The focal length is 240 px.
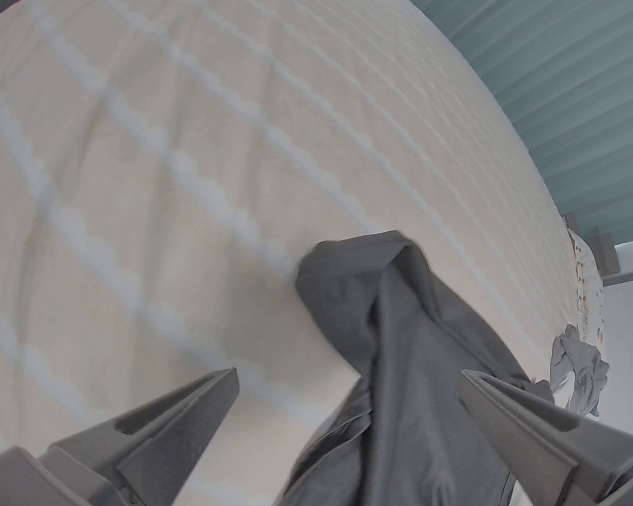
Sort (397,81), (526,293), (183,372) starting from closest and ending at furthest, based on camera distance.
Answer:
(183,372), (397,81), (526,293)

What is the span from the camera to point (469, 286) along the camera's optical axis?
252mm

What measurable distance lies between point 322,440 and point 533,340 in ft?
1.490

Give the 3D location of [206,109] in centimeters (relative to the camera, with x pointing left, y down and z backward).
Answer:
(8.6, -10.9, -16.0)

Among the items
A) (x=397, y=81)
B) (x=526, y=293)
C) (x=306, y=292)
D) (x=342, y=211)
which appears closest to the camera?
(x=306, y=292)

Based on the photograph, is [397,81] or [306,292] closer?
[306,292]

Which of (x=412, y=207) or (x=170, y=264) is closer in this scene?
(x=170, y=264)

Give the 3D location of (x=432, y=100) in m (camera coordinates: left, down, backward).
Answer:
(-0.194, -0.270, -0.343)

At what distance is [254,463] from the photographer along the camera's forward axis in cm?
11.8

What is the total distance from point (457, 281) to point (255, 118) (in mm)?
261

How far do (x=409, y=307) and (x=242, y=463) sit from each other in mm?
172

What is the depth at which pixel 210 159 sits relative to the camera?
154mm

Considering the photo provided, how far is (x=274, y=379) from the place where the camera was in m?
0.139

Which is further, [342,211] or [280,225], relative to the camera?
[342,211]

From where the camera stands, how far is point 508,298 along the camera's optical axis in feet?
0.985

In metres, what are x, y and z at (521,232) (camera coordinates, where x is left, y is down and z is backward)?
(-0.439, -0.049, -0.402)

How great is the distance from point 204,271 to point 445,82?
600 mm

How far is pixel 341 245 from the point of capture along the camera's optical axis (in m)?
0.154

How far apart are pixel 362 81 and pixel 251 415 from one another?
1.169 feet

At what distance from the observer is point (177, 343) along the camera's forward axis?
121 mm

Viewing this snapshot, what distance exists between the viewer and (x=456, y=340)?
0.705ft

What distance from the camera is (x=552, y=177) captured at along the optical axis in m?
0.941

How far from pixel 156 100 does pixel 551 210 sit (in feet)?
4.101
